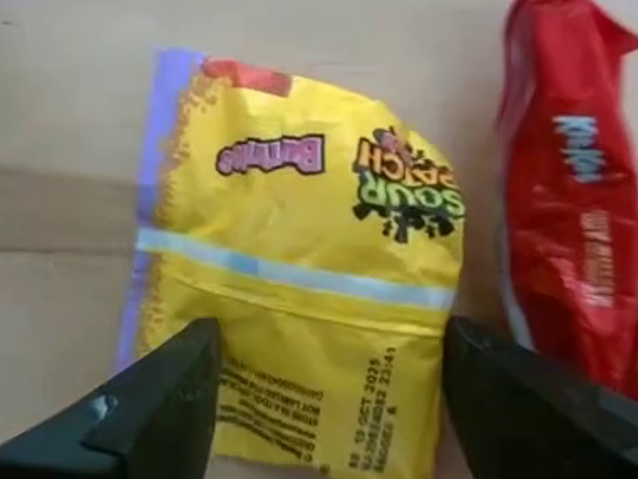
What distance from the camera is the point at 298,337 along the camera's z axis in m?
0.103

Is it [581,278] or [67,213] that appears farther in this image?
[67,213]

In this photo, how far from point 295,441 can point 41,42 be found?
10.3 centimetres

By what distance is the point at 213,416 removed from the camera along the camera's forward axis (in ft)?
0.311

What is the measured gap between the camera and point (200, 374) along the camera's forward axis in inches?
3.31

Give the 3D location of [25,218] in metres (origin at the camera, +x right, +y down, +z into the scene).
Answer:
(-0.065, -0.005, 0.118)

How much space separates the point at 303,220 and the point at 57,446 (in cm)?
5.9

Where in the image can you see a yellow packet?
(303, 267)

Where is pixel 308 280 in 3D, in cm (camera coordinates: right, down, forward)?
(-0.2, 0.8, 10.3)

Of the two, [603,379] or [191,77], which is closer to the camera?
[603,379]

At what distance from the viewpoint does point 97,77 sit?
0.397 feet

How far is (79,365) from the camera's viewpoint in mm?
116

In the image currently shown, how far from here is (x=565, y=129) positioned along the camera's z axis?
0.099m

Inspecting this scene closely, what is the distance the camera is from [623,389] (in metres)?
0.102

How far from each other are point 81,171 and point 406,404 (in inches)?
3.34

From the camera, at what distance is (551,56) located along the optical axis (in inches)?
3.89

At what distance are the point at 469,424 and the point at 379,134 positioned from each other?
55mm
